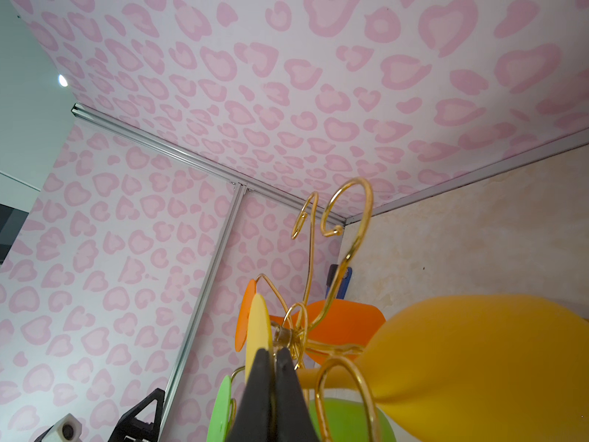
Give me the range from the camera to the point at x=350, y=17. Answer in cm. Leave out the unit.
32.8

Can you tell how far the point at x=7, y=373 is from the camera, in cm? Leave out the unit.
57.2

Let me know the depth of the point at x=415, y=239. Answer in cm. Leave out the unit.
57.0

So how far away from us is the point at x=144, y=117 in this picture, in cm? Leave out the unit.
68.3

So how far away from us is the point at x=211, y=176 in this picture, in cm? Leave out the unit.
83.1

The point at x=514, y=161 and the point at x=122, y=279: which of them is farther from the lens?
point at x=122, y=279

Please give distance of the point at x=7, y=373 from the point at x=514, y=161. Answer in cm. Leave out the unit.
121.7

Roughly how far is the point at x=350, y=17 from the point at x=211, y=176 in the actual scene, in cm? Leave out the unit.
62.8

